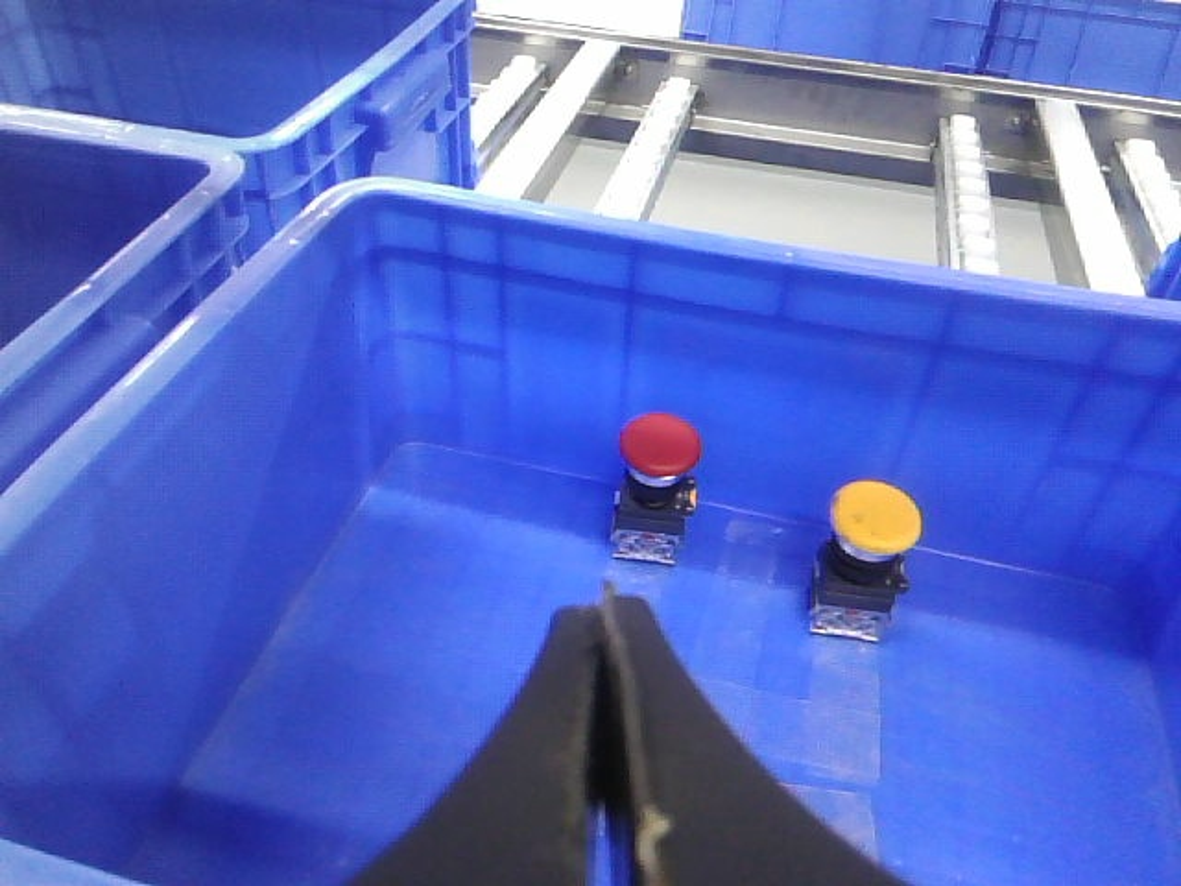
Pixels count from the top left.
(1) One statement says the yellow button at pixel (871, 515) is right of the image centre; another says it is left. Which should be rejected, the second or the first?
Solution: the second
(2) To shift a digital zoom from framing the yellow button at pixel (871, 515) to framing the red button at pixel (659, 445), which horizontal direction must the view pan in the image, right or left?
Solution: left
